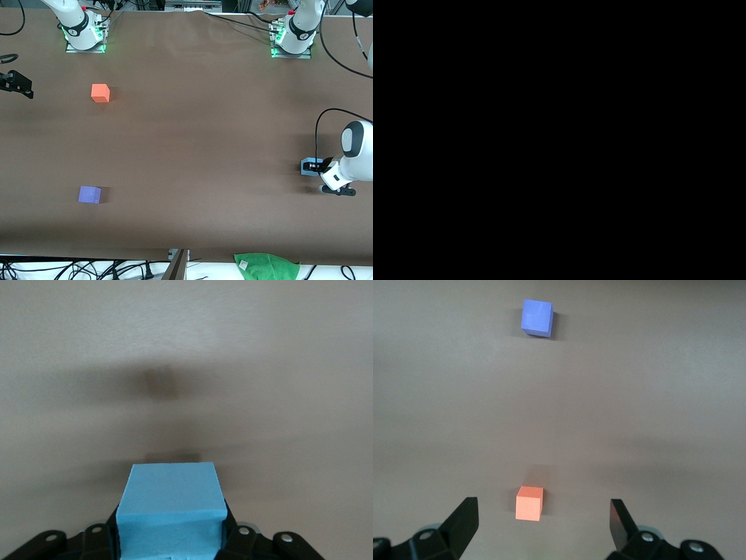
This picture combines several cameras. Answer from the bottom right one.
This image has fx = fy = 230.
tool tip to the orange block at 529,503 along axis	374 millimeters
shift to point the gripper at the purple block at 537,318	37 millimeters to the left; 241 millimeters up
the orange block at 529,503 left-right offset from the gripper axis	64 millimeters to the left
